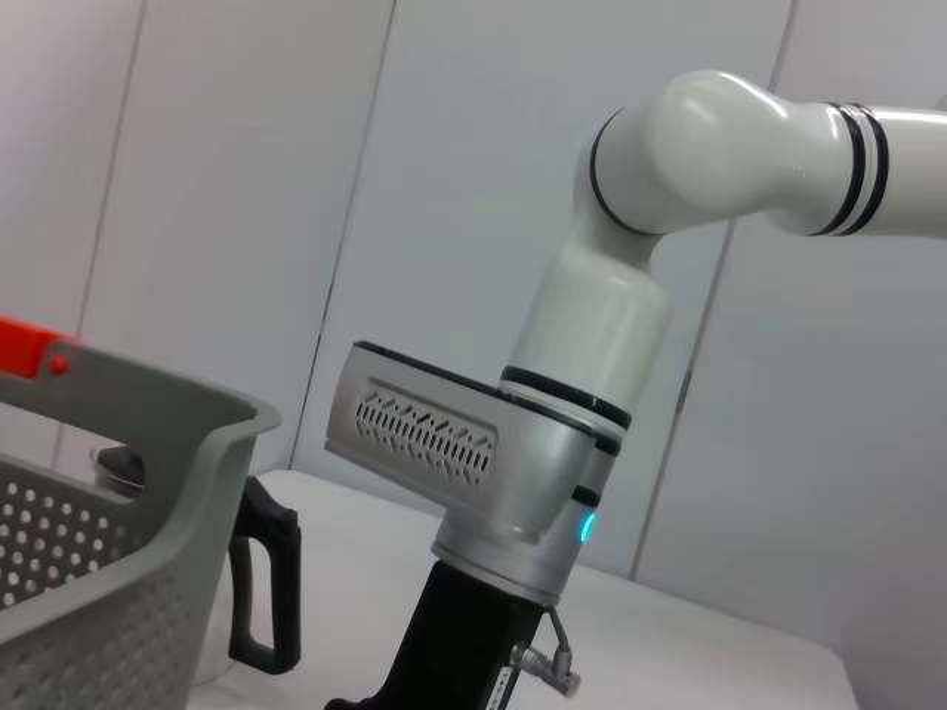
Q: Would a gripper starting at the left edge of the image have less or more risk of hitting the black handle at (264,521) than one at the right edge?
A: More
Q: Which border of the image, left or right, is nearer to the grey-green storage bin at (110,576)?
A: Left
